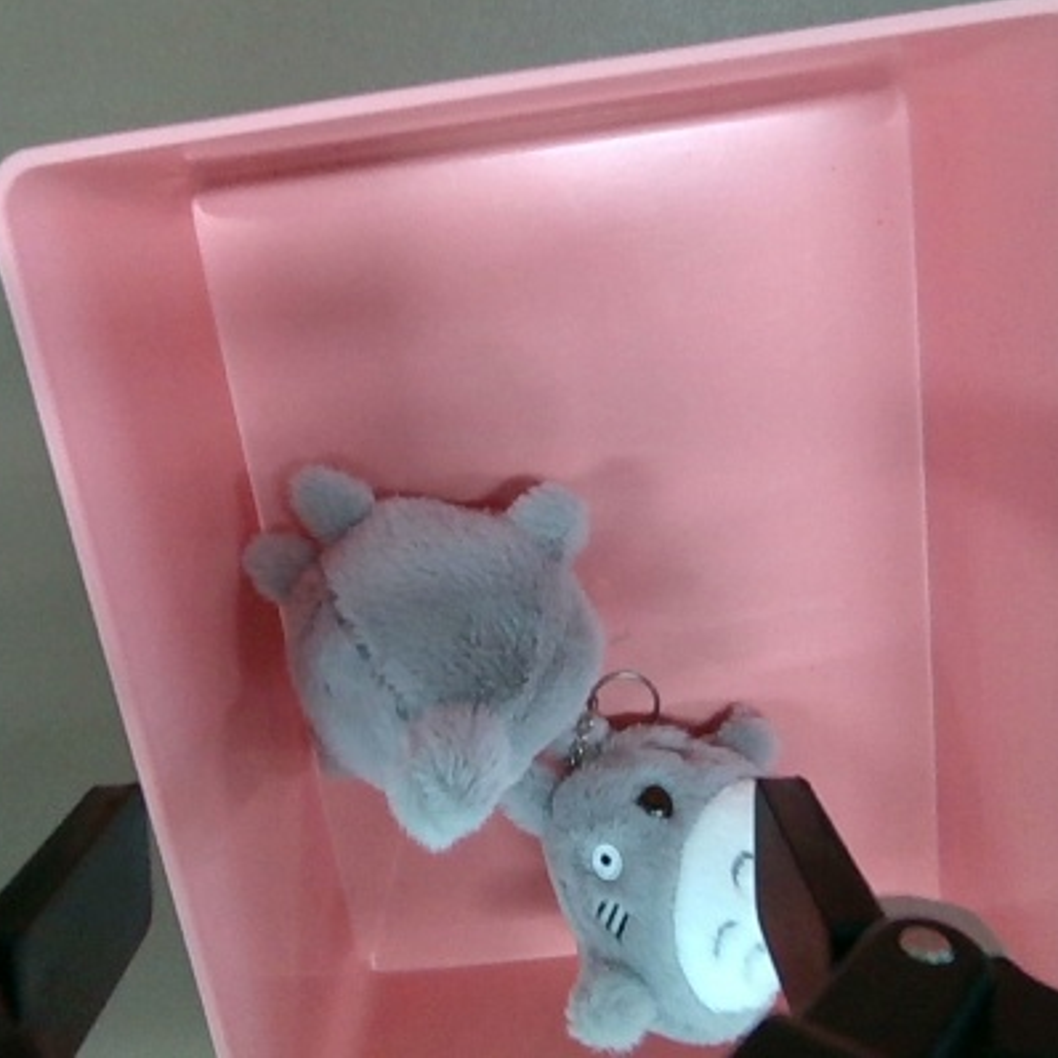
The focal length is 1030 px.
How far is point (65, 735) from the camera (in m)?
0.368
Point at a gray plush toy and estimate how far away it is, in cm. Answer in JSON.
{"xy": [445, 634], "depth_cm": 27.8}
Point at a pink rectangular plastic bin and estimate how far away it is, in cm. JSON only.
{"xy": [774, 293], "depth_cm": 31.6}
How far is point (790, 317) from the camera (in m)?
0.318
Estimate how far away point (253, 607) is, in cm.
33.5
